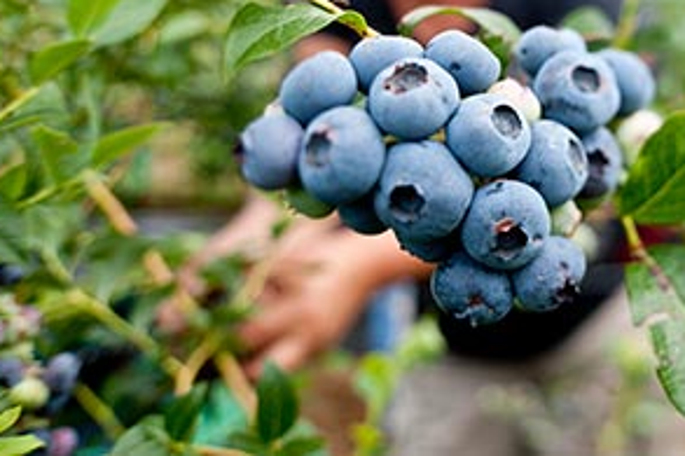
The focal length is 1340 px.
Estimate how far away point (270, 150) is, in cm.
22.0
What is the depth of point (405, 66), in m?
0.21
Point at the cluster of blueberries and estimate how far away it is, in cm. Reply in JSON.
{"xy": [459, 153], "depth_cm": 20.9}
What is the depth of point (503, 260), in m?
0.21
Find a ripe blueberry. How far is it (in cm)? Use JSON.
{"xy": [340, 155], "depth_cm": 20.8}
